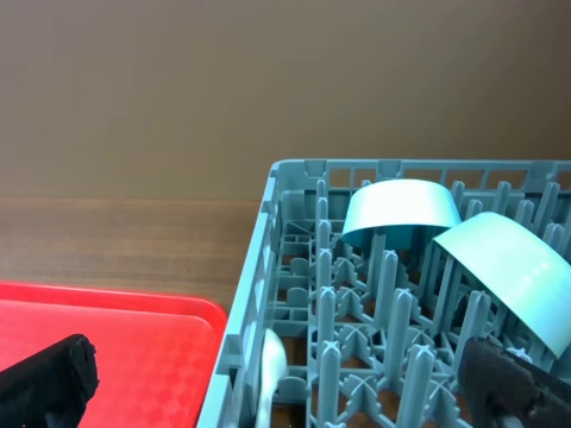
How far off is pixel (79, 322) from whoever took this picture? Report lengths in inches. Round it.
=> ~15 inches.
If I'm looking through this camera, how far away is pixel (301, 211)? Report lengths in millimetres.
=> ~524 millimetres.
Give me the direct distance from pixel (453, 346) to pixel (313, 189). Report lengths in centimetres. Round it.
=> ~26 centimetres.
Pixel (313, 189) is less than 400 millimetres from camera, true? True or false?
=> False.
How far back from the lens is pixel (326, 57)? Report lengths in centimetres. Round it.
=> ~53 centimetres.
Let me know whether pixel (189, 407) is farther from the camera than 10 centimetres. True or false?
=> True.
